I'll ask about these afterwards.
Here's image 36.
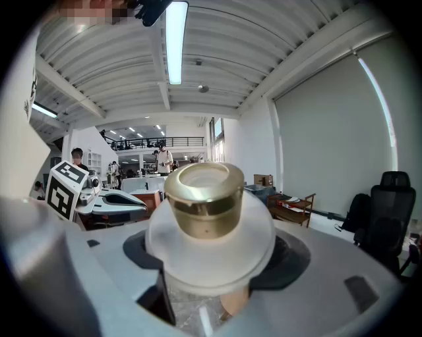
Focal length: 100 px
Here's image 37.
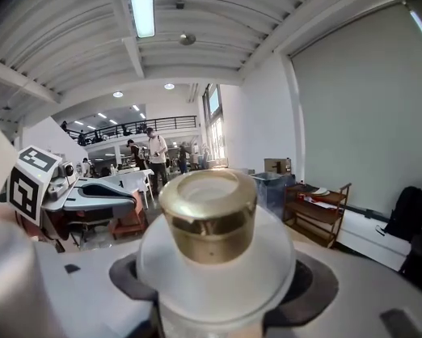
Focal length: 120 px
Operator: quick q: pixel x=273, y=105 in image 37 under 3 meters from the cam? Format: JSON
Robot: {"answer": true}
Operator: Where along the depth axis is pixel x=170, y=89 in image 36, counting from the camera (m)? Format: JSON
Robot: {"answer_m": 1.76}
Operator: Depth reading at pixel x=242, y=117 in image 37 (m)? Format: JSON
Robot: {"answer_m": 2.78}
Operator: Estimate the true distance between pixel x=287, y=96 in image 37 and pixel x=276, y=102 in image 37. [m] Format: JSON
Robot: {"answer_m": 0.25}
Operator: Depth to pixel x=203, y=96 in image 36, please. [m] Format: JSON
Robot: {"answer_m": 2.17}
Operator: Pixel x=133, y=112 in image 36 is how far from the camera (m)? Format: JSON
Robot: {"answer_m": 2.03}
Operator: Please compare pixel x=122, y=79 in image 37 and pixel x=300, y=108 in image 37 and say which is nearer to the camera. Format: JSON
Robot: {"answer": "pixel x=300, y=108 in image 37"}
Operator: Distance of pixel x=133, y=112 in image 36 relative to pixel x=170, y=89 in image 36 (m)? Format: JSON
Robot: {"answer_m": 1.26}
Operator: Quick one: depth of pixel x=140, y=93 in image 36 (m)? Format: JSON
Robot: {"answer_m": 1.65}
